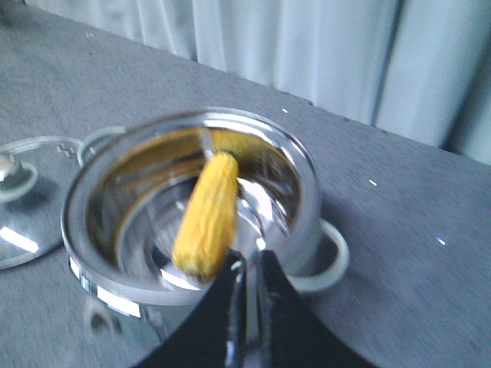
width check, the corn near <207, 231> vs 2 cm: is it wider yes
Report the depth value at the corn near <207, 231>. 0.360 m
